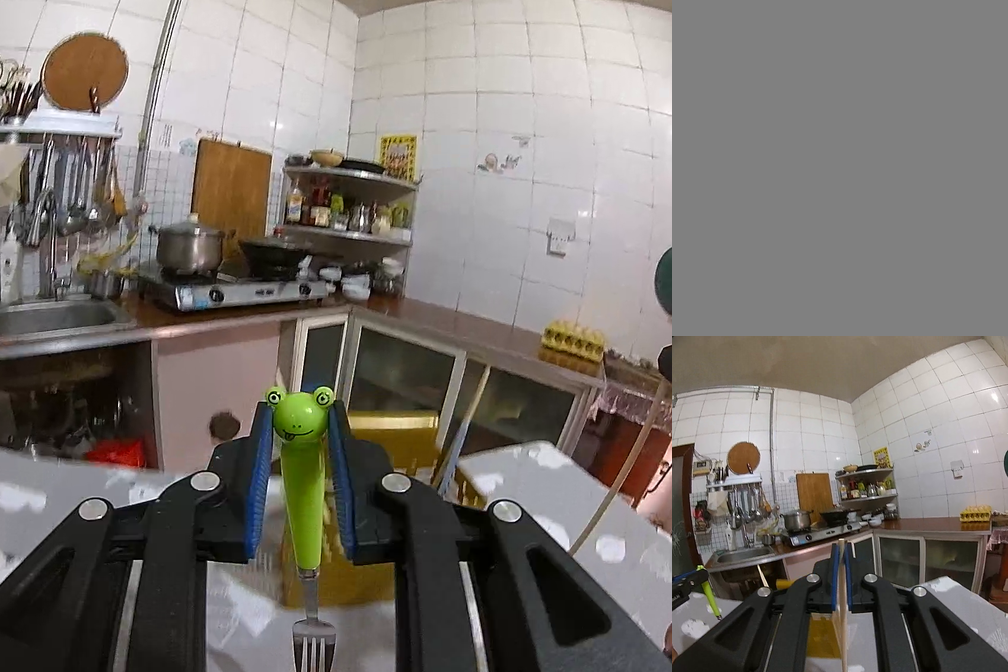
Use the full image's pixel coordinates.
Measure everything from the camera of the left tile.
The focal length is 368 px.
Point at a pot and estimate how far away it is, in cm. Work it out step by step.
Pixel: (190, 248)
Endpoints: (190, 219), (190, 273)
Size in pixels = 273 − 219 = 54 px
Real size ≈ 18.5 cm
Distance = focal length × real size / size in pixels = 368 × 18.5 / 54 = 126.1 cm
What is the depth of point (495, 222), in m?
1.622
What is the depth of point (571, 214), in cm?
133.2
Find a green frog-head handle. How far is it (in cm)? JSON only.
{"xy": [302, 479], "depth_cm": 12.2}
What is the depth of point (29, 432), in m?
1.051
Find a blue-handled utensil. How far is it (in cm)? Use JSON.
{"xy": [456, 449], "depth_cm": 29.9}
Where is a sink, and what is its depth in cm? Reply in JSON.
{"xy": [47, 319], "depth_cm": 92.7}
